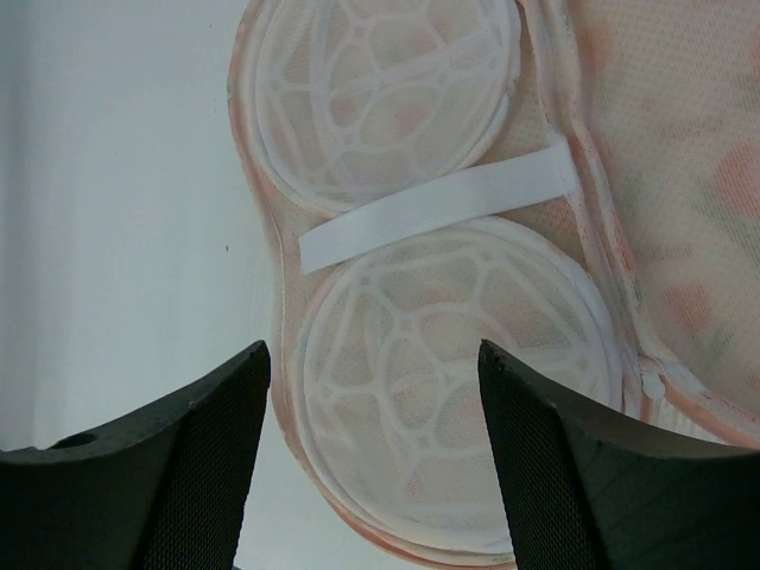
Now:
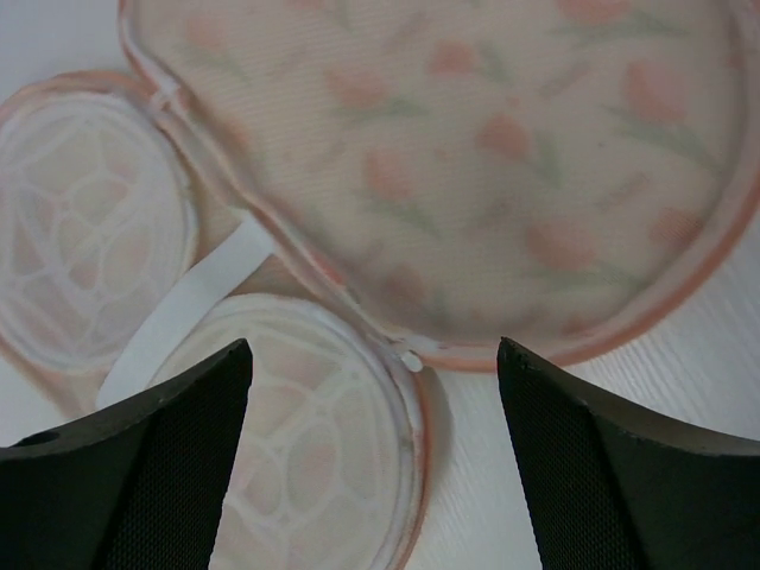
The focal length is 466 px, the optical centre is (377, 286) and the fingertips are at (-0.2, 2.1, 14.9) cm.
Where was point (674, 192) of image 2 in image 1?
out of view
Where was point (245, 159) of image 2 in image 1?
[591, 81]
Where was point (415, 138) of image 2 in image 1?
out of view
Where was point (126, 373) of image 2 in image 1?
[347, 232]
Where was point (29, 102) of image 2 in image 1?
out of view
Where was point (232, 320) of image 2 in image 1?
[484, 239]
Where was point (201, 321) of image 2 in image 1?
[456, 223]
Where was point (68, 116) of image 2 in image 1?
out of view
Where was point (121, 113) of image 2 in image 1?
out of view
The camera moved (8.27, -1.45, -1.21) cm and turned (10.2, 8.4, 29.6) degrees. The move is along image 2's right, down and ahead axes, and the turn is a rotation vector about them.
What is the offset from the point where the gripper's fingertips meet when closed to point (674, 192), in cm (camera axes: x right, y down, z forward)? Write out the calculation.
Same point in image 1: out of view, so can't triangulate
Estimated depth ≈ 17.8 cm
Right of the camera ≈ 11.5 cm
Down from the camera ≈ -3.6 cm
Offset = (right, down, depth) - fingertips = (11.5, -3.6, 17.8) - (-0.2, 2.1, 14.9) = (11.7, -5.7, 2.9) cm
Would the fingertips close on that exact spot? no
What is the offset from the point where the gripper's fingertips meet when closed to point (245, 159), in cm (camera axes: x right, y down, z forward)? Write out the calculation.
Same point in image 1: (591, 81)
Lens distortion: small
Without the rotation = (591, 81) rotated by (-10.2, -8.4, -29.6) degrees = (410, 123)
Shift in x = 410 - 245 = 165 px
Pixels from centre = 410 - 377 = 33 px
Depth = (focal length * move right - pixels from centre * move ahead) / shift = (466 * 8.27 - 33 * (-1.21)) / 165 = (3853.82 - (-39.93)) / 165 = 3893.75 / 165 = 23.6 cm
Right of the camera = (x - centre x) * depth / focal length = (245 - 377) * 23.6 / 466 = -6.7 cm
Down from the camera = (y - centre y) * depth / focal length = (159 - 286) * 23.6 / 466 = -6.4 cm
Offset = (right, down, depth) - fingertips = (-6.7, -6.4, 23.6) - (-0.2, 2.1, 14.9) = (-6.5, -8.5, 8.7) cm
Would the fingertips close on that exact spot? no
